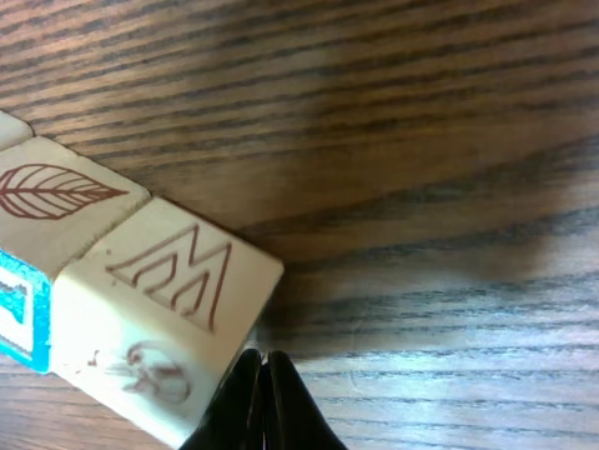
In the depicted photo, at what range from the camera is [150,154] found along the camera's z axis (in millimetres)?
79

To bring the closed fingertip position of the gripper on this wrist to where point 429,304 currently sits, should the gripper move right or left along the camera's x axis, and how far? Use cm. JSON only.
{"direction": "right", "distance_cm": 3.4}

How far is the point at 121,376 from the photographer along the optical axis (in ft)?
0.23

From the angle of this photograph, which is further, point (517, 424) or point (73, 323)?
point (517, 424)

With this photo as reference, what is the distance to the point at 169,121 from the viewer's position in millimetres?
74

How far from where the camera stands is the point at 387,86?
0.206 feet

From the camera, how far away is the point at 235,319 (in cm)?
7.1

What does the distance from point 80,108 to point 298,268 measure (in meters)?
0.06

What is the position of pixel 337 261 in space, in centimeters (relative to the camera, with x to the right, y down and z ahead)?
(0.7, 0.7, 8.2)

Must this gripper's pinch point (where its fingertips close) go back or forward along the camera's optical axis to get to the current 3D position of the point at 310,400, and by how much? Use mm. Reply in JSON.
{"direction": "back", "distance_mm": 26}

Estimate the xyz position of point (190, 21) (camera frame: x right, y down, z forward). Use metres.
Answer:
(-0.018, -0.033, 0.064)

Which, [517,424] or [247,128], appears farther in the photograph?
[517,424]

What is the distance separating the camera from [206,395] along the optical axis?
0.07 meters

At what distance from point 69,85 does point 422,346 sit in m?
0.09

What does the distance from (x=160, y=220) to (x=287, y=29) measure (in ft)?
0.14

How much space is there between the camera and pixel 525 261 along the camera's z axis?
72 millimetres

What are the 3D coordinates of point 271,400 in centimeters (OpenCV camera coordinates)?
(-0.5, 3.1, 7.1)

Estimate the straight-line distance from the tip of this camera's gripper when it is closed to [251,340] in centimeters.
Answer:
0.8

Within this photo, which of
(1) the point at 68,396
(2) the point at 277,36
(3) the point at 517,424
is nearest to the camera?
(2) the point at 277,36

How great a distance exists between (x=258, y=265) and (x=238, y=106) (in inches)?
1.20

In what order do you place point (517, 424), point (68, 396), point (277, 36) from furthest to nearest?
point (68, 396) > point (517, 424) > point (277, 36)

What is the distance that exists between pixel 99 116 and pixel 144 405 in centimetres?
5.6

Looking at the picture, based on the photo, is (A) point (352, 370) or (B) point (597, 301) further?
(A) point (352, 370)

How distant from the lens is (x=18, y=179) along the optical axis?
73 mm

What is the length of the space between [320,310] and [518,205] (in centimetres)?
4.3

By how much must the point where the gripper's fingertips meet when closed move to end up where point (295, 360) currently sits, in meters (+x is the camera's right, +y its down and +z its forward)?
(0.008, -0.001, 0.006)

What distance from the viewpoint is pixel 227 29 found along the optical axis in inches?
2.50
